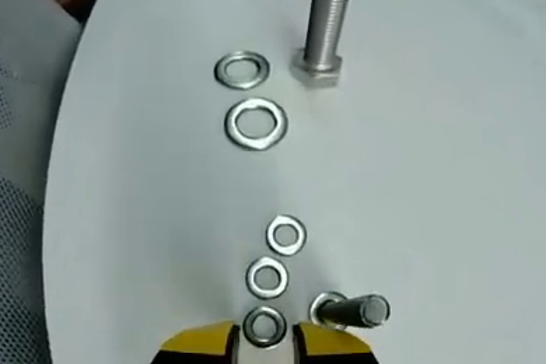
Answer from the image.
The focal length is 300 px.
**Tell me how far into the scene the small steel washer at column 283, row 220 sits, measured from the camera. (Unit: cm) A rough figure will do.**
approximately 14cm

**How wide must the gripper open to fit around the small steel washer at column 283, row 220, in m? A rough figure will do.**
approximately 0.02m

